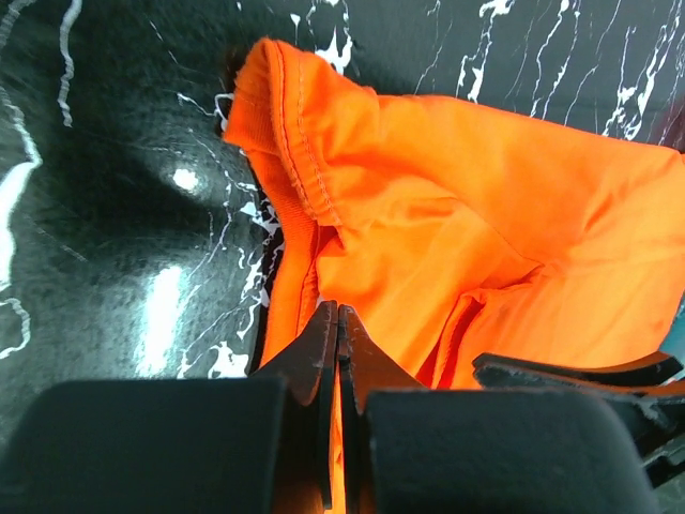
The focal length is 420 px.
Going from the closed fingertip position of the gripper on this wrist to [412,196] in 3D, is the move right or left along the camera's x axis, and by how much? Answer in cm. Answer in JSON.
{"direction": "right", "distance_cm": 3.2}

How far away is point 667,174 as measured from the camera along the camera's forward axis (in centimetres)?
37.0

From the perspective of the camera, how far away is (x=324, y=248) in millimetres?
180

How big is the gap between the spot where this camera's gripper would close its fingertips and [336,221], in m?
0.036

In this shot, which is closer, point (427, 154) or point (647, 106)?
point (427, 154)

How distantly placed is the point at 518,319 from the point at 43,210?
0.305 meters

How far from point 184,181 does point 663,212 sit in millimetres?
436

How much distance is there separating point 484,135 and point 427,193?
0.061 meters

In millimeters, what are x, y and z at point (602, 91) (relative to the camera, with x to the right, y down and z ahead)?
(180, -118, 288)

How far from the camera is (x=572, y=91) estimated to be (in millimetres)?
268

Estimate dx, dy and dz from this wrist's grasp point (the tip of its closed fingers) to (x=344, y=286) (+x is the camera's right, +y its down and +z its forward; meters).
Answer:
(0.002, -0.007, 0.045)

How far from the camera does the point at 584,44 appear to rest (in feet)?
0.851

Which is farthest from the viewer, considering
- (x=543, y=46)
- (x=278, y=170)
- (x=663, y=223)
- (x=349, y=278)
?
(x=663, y=223)

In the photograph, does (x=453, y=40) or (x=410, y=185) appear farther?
(x=453, y=40)

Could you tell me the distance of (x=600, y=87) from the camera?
0.285 m

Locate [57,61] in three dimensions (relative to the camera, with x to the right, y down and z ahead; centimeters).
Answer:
(-8.6, -6.0, 12.3)

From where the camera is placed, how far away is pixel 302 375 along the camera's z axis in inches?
3.25

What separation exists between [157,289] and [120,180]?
4.4cm

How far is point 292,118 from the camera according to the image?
0.463 feet

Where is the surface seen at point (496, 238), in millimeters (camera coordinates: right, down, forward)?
(94, -14, 257)

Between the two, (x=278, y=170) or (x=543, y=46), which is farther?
(x=543, y=46)

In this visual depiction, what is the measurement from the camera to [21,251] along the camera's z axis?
5.29 inches

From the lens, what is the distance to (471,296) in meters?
0.257

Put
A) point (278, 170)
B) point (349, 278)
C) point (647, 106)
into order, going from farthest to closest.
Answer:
point (647, 106), point (349, 278), point (278, 170)

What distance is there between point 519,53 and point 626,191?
7.30 inches

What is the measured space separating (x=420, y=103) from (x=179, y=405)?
0.579 ft

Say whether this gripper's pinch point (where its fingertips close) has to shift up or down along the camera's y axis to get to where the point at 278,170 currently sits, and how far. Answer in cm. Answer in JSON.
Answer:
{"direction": "up", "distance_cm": 5.4}
